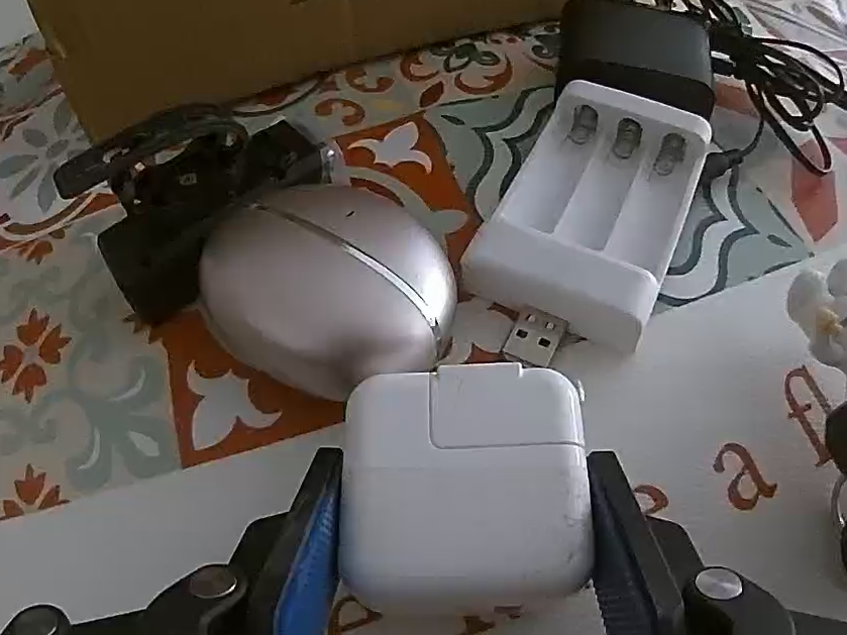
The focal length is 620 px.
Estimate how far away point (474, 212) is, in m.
0.176
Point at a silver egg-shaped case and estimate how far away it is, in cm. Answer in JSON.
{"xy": [326, 302], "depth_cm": 12.6}
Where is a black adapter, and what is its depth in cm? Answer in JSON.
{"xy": [639, 49], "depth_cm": 18.0}
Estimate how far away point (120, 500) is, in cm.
12.6
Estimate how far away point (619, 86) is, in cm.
17.9
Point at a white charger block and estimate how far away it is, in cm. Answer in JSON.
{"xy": [467, 485], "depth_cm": 10.2}
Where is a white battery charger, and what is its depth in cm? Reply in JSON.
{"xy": [599, 211], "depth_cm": 16.0}
